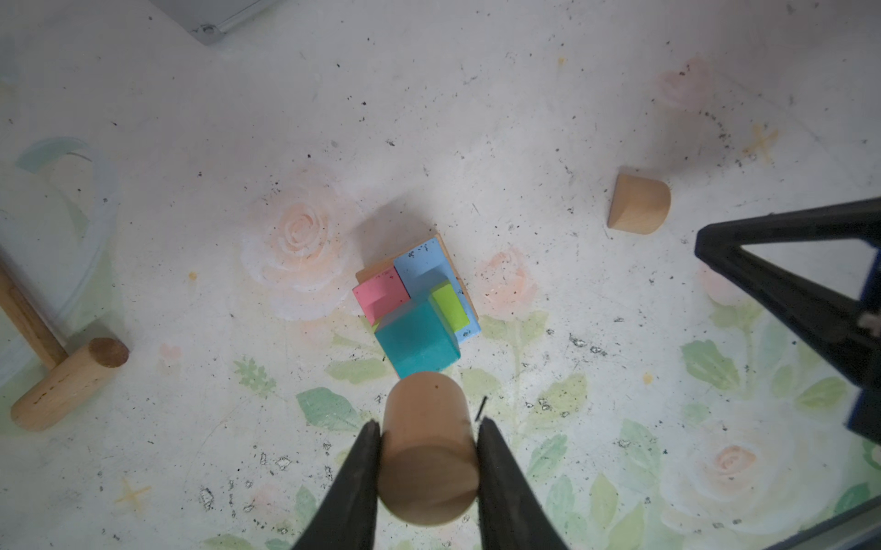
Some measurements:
How much jaw opening does the tan cylinder located at (x=429, y=478) require? In cm, please. Reply in plain English.
The tan cylinder located at (x=429, y=478): about 2.6 centimeters.
How far from the camera would you say the tan cylinder located at (x=429, y=478) is? In cm, please. Reply in plain English.
8.3 centimeters from the camera.
Which one is deeper in the image, the teal block located at (x=414, y=335) or the T-shaped wooden stick located at (x=84, y=371)? Reply in plain English.
The T-shaped wooden stick is further.
